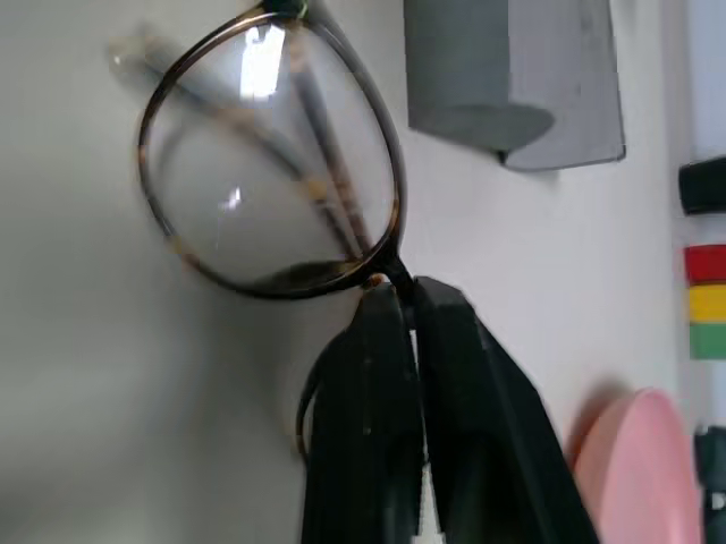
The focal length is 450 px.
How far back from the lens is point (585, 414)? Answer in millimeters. 238 mm
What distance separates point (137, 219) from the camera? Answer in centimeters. 8.7 cm
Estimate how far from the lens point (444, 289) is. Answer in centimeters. 8.5 cm
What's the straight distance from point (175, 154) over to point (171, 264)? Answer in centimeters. 2.3 cm
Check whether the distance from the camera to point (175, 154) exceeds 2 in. yes
